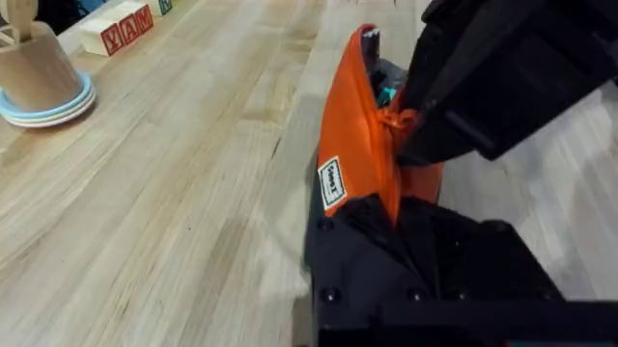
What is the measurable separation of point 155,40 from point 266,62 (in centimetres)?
15.0

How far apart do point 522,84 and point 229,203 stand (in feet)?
0.69

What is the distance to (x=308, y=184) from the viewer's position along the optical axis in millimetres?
298

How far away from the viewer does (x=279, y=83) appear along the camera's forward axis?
1.302ft

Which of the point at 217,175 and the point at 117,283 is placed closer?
the point at 117,283

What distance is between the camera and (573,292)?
0.800ft

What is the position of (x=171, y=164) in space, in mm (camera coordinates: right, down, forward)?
(-117, -11, 304)

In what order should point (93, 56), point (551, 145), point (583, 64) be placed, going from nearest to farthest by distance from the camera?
point (583, 64), point (551, 145), point (93, 56)

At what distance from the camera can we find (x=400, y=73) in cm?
32.9

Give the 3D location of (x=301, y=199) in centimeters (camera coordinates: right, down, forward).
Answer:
(-0.4, 1.8, 28.6)

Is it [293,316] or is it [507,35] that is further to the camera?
[293,316]

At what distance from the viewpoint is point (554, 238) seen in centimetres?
27.4

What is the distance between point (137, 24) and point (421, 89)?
396 millimetres

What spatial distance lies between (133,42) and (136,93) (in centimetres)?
11.4

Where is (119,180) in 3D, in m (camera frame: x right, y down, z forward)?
(-0.154, 0.003, 0.289)

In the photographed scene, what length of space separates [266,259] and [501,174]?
224 mm

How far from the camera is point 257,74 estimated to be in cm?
40.7

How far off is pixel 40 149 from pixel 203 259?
0.629ft

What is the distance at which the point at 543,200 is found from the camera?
0.30 m

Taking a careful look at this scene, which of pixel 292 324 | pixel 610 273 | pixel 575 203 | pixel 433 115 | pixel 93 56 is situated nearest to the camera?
pixel 433 115

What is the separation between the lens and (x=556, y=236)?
27.5 cm

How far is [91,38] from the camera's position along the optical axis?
0.40m

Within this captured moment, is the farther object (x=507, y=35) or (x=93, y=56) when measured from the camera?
(x=93, y=56)
